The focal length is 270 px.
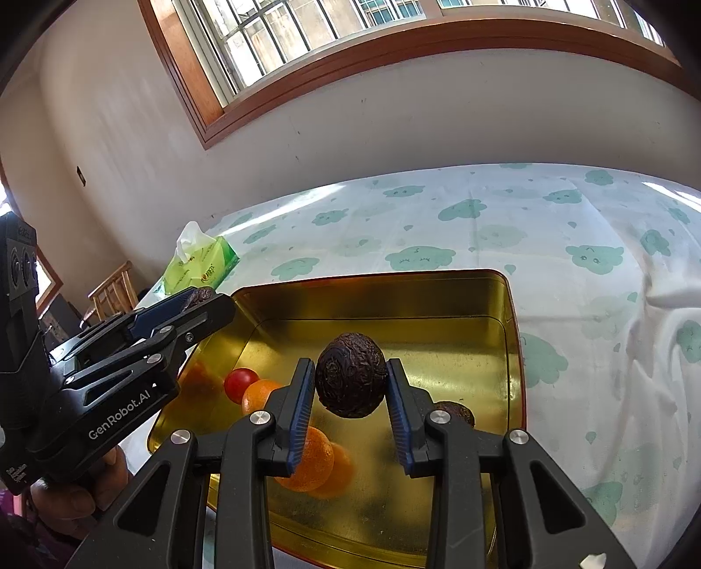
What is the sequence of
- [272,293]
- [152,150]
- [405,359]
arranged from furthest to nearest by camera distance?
[152,150] → [272,293] → [405,359]

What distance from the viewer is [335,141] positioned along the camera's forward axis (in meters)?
0.567

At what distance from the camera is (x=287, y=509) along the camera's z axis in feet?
0.437

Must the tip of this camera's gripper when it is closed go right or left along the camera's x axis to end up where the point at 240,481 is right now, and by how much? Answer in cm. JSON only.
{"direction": "left", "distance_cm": 2.6}

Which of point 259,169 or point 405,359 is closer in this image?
point 405,359

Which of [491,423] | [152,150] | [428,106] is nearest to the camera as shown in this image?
[491,423]

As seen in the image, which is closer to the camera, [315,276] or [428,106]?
[315,276]

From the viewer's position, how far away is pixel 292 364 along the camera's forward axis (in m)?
0.223

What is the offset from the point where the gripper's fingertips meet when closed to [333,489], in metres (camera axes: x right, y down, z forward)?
(-0.011, 0.083, 0.008)

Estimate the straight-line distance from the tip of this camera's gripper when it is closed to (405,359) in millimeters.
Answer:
73

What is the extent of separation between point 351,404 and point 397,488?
3.10 inches

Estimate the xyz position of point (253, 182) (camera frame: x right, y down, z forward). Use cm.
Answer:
(-30.2, -36.2, 75.4)

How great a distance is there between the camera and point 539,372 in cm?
14.0

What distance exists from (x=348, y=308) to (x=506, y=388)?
0.453ft

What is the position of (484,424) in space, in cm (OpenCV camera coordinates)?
(8.1, 7.6, 13.4)

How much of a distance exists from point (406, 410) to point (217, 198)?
1.015m

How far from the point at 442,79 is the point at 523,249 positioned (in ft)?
1.328

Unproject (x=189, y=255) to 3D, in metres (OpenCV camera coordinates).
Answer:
(-0.232, -0.061, 0.339)

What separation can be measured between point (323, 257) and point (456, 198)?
0.196 m

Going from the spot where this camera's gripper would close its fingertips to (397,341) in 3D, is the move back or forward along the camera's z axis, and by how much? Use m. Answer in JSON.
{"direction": "forward", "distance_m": 0.074}

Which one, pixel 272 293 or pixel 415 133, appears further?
pixel 415 133

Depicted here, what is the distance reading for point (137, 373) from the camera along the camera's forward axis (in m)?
0.076

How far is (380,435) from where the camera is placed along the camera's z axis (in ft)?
0.512

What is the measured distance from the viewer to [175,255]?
1.184 feet

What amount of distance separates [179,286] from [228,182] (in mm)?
615

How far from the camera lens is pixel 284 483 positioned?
123mm

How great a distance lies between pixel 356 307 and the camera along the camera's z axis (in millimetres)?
221
